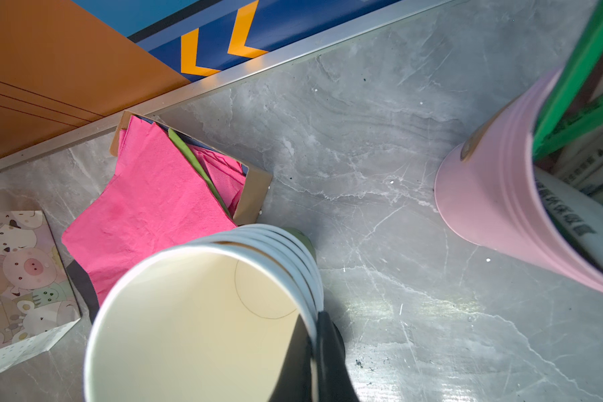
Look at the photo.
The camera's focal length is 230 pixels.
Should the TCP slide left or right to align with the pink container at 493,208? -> right
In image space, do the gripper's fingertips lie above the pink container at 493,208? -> no
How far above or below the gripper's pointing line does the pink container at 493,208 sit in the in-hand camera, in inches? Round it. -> up: 1
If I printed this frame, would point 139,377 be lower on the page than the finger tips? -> yes
